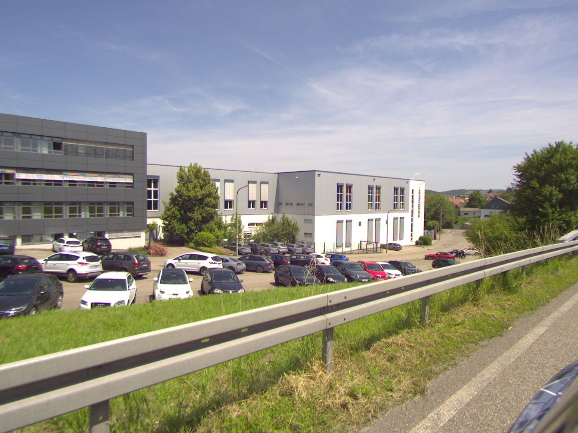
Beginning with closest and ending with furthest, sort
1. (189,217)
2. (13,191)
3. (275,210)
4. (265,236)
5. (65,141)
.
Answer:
(13,191) < (65,141) < (189,217) < (265,236) < (275,210)

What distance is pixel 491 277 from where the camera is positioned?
23.2ft

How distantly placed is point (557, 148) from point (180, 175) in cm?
4535

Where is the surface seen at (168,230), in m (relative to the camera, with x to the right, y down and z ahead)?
(-17.52, 1.87, 50.80)

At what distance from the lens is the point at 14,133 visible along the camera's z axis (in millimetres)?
33240

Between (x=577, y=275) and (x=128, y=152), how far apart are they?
46.6 metres

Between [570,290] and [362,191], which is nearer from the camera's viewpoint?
[570,290]

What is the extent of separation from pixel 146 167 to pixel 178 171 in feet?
19.8

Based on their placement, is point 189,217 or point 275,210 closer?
point 189,217

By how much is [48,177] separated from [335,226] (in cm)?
4853

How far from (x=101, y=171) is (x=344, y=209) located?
150 feet

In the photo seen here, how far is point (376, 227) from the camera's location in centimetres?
8031

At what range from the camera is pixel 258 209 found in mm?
68566

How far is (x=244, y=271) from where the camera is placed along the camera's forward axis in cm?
3116

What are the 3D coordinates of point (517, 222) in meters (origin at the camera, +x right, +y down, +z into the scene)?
(24.44, 0.64, 40.34)

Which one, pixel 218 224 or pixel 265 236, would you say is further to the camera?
pixel 265 236

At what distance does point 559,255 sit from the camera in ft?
36.9

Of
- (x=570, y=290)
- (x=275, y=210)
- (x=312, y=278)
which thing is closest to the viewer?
(x=570, y=290)

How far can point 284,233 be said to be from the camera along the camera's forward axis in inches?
2330

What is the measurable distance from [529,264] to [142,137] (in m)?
42.0

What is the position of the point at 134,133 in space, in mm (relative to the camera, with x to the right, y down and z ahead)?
(-18374, -9502, 41383)

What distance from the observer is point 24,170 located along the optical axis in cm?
3389

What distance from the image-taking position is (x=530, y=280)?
799 centimetres
